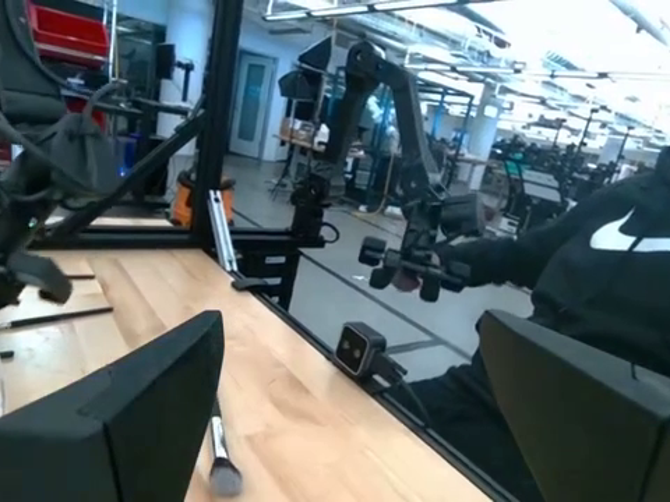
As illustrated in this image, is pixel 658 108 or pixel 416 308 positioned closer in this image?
pixel 416 308

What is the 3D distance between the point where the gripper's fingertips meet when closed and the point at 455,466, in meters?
0.342

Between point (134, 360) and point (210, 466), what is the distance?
0.300 meters

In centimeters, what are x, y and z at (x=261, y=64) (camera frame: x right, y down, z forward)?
(-73.6, -186.1, 449.4)

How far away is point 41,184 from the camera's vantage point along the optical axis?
0.393 m

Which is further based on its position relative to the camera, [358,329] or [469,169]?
[469,169]

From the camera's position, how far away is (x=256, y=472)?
13.24 inches

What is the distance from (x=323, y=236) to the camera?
0.979 meters

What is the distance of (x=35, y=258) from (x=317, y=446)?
286 mm

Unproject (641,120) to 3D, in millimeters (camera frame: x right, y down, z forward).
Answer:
(2860, -1220, 4323)

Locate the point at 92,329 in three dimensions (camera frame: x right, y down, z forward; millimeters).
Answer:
(-260, 85, 472)

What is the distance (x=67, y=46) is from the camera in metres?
3.490

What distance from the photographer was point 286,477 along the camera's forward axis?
338mm

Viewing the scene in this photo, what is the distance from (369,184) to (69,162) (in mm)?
4299

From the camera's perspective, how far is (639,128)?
167.73 inches

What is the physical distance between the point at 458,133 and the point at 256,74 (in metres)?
2.098

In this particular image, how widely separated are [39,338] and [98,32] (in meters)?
3.943

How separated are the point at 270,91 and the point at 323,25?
819 millimetres

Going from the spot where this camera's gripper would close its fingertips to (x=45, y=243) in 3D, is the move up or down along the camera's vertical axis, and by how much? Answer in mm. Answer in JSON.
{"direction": "up", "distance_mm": 32}

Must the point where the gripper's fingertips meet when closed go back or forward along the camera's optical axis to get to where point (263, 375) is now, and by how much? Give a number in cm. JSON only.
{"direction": "forward", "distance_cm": 35.2}

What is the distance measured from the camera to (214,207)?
0.769m

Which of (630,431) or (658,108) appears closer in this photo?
(630,431)

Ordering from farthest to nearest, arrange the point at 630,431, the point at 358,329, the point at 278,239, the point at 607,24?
the point at 607,24 → the point at 278,239 → the point at 358,329 → the point at 630,431

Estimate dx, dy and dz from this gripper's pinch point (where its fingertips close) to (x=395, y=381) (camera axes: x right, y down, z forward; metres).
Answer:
(0.055, 0.112, 0.348)

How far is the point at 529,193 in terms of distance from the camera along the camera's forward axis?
13.160ft

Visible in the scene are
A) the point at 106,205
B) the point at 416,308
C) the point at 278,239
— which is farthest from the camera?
the point at 416,308

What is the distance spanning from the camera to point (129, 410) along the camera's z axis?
62mm
